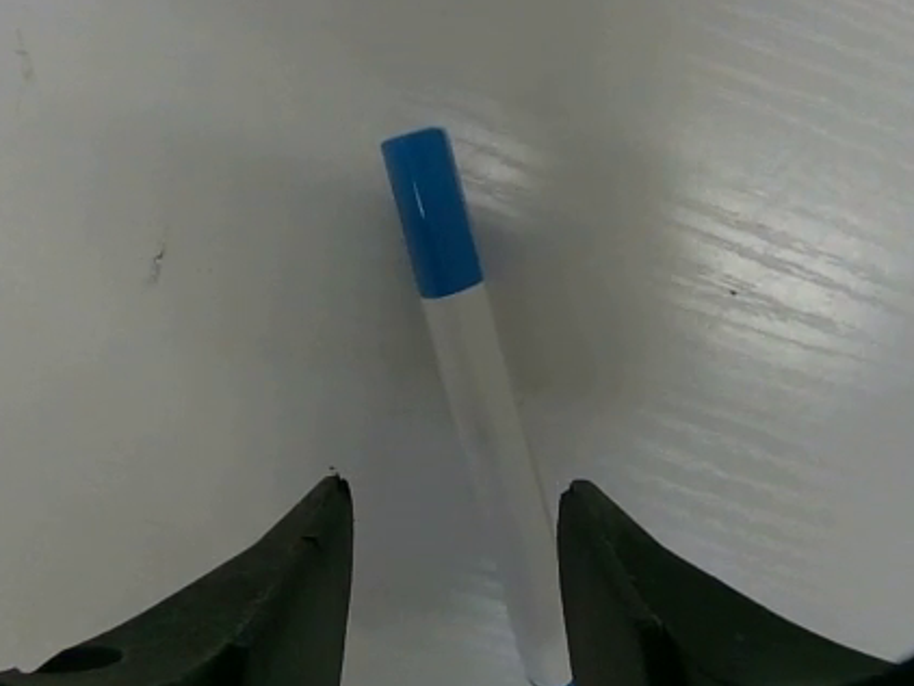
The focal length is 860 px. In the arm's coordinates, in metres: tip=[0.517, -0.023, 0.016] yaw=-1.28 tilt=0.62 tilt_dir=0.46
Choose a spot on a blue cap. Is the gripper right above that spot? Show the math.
Blue cap: at (434, 221)
Going straight down, the gripper lands at: (469, 453)
Gap right in the picture ~ -0.005 m
Gap up in the picture ~ 0.046 m
Picture right, in the arm's axes = (cos(yaw), sin(yaw)) = (cos(-1.28), sin(-1.28)) = (0.287, -0.958)
Picture up, in the arm's axes = (-sin(yaw), cos(yaw)) = (0.958, 0.287)
Move = gap right * picture right + gap up * picture up = -0.005 * (0.287, -0.958) + 0.046 * (0.958, 0.287) = (0.043, 0.018) m
Target = tip + move = (0.517, -0.023) + (0.043, 0.018) = (0.560, -0.005) m
Distance to move = sqrt(0.043**2 + 0.018**2) = 0.047 m
Lined up (within 0.02 m)? 0.047 >= 0.02, so no
